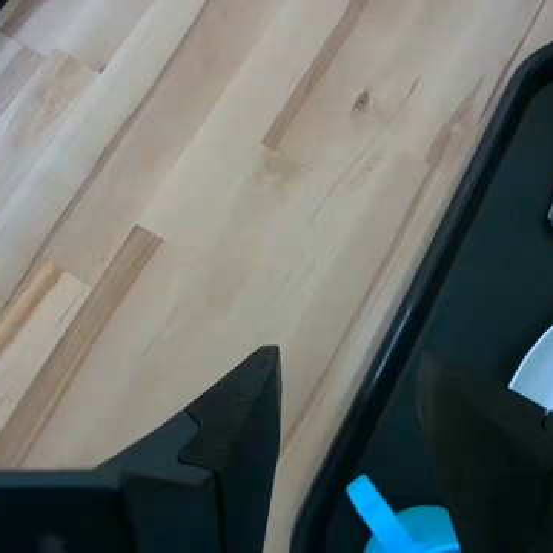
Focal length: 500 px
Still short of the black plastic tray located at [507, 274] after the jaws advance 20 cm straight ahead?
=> yes
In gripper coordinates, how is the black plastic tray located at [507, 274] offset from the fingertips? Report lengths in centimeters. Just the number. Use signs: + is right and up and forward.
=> (+13.2, -5.8, +23.6)
